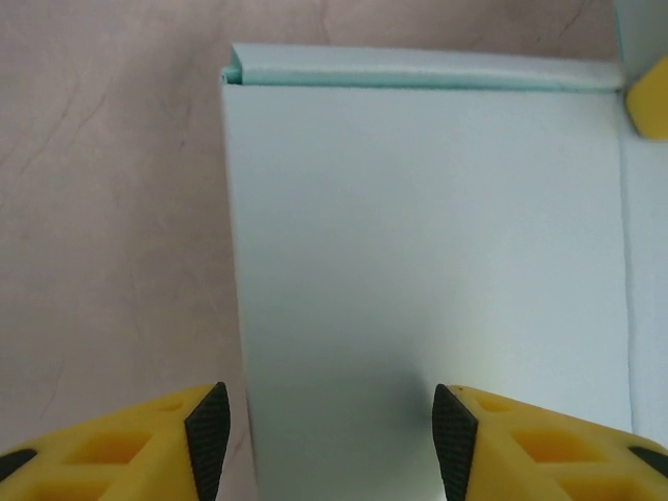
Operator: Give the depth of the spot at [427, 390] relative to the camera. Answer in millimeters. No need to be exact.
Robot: The z-distance from the camera to the spot at [427, 390] is 103 millimeters.
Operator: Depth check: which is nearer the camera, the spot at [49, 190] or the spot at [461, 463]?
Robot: Measured from the camera, the closer of the spot at [49, 190] and the spot at [461, 463] is the spot at [461, 463].
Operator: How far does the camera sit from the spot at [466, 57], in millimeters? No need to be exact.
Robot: Measured from the camera, the spot at [466, 57] is 106 millimeters away.
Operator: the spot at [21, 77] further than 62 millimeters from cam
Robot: yep
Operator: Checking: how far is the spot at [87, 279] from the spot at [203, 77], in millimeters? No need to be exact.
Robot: The Euclidean distance from the spot at [87, 279] to the spot at [203, 77] measures 66 millimeters.
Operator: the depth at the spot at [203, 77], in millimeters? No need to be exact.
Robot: The spot at [203, 77] appears at a camera distance of 118 millimeters.
